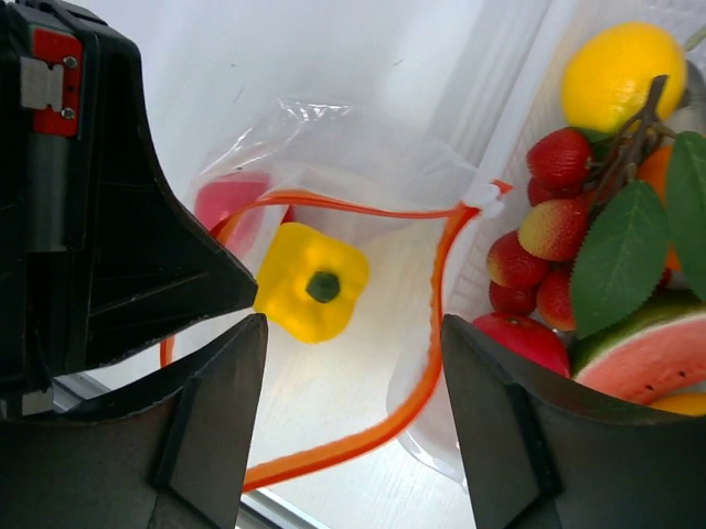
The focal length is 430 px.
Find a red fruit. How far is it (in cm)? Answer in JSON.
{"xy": [523, 335], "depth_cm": 27.2}
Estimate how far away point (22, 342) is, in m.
0.104
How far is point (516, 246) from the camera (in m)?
0.275
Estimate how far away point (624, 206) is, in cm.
21.8
